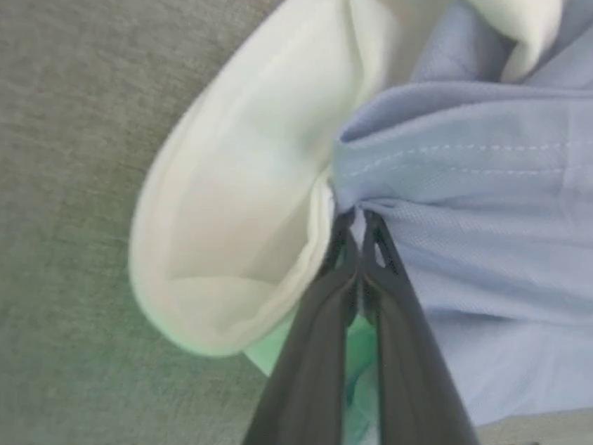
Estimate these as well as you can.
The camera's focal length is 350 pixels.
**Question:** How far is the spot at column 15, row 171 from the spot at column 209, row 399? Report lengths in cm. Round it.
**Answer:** 9

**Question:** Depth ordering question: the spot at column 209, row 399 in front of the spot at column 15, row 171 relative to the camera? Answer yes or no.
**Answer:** No

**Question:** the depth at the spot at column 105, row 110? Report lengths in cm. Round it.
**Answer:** 8

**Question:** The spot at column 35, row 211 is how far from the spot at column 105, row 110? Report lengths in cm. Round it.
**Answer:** 3

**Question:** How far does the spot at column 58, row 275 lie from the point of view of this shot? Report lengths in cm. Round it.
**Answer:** 9

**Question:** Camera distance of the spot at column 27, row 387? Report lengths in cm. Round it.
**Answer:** 10

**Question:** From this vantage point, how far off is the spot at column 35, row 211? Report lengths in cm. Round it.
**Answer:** 9

